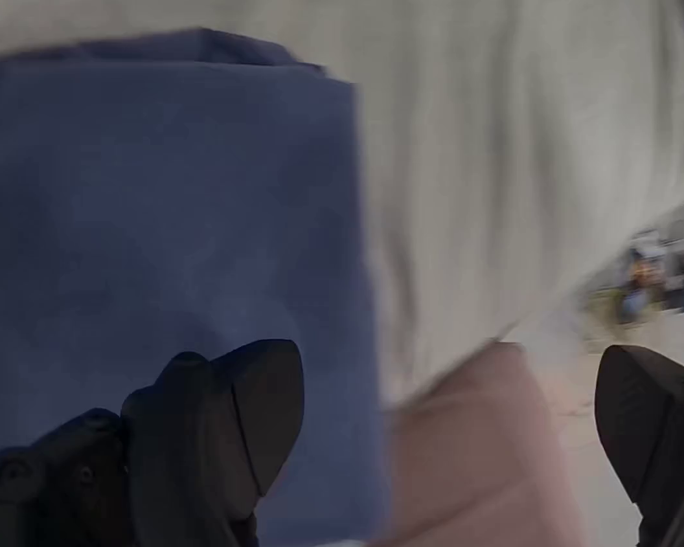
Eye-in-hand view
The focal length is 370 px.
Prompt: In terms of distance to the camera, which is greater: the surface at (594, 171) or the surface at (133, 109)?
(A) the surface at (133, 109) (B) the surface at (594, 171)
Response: B

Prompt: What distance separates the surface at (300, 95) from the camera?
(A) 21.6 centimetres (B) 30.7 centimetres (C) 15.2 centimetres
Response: C

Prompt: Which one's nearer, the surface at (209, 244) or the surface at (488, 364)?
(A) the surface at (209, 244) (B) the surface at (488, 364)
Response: A

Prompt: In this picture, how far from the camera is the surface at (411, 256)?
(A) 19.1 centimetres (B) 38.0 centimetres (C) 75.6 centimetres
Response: A

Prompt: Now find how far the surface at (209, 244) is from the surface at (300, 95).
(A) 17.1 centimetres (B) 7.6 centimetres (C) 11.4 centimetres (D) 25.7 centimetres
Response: B

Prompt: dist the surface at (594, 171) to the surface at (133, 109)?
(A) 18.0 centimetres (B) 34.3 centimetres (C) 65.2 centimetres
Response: B

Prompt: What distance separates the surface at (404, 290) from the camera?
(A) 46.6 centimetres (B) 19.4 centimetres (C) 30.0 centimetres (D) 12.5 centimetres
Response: B

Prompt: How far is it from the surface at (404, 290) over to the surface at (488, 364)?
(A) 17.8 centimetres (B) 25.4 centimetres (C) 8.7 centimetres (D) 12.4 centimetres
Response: D

